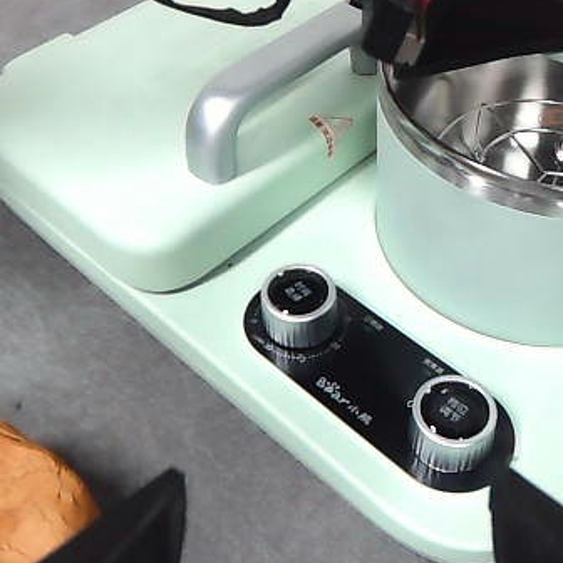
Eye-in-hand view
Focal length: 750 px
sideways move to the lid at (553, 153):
Right: 10 cm.
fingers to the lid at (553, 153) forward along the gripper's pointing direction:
25 cm.
